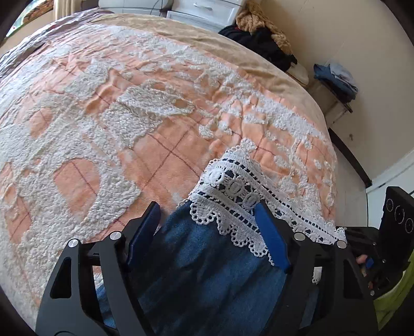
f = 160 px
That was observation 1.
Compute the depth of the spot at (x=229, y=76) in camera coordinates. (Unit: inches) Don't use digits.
nine inches
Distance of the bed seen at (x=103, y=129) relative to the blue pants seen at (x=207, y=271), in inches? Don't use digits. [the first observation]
six inches
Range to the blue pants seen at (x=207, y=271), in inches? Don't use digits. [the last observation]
three inches
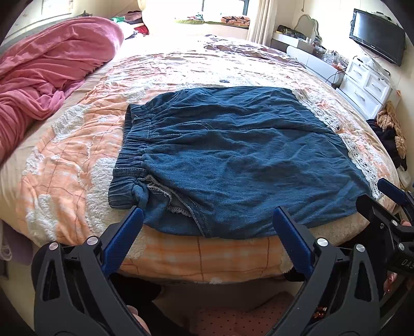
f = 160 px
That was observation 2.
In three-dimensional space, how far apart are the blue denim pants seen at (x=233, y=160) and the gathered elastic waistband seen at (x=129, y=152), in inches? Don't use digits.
five inches
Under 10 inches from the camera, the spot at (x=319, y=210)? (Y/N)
Y
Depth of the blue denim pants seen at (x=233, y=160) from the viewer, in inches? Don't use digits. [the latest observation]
eight inches
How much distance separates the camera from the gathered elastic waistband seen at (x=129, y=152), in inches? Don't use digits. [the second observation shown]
seven inches
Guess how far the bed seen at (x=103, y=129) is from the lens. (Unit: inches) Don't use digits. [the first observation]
five inches
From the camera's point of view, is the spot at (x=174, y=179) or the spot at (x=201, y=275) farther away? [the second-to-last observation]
the spot at (x=174, y=179)
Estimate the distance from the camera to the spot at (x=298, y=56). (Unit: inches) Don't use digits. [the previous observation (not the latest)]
thirty-five inches
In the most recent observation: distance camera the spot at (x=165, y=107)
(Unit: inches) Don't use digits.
eleven inches
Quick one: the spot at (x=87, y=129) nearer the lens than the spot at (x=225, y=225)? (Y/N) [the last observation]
N
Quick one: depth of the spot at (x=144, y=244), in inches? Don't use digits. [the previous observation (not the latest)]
three inches
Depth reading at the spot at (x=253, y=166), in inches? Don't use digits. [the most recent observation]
eight inches
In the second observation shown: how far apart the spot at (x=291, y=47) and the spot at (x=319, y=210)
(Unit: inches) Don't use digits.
one hundred one inches
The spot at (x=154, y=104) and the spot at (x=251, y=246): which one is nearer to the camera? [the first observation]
the spot at (x=251, y=246)
